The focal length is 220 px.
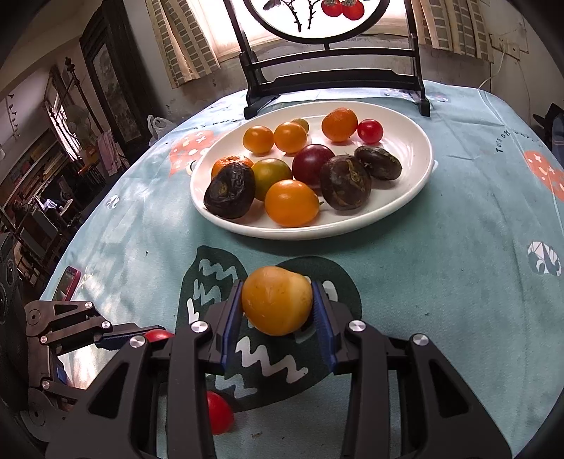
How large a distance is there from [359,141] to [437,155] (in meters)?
0.099

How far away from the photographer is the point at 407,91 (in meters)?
0.358

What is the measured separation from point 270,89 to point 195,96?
106.4 cm

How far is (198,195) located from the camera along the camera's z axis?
191mm

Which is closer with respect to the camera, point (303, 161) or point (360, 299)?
point (360, 299)

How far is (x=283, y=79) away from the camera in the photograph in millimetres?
380

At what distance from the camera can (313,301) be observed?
109 millimetres

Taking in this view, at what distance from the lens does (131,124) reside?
3.940ft

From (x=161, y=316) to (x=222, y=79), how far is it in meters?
1.289

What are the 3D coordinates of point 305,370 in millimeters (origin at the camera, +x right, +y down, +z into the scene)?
(15, 82, 108)

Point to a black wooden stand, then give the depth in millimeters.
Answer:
(331, 81), 348 millimeters

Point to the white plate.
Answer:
(380, 201)

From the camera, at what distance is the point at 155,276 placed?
0.186 metres

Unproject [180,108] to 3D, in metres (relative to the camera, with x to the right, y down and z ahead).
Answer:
(-0.698, -0.859, 1.241)

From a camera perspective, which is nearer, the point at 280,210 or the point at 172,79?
the point at 280,210

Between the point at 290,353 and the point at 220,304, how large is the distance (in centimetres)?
5.7

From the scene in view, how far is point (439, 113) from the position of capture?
25.0 centimetres

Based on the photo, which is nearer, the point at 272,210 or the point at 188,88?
the point at 272,210

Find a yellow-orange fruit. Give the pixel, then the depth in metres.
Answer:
(277, 300), 0.101 metres

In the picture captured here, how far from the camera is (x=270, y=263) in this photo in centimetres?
15.9
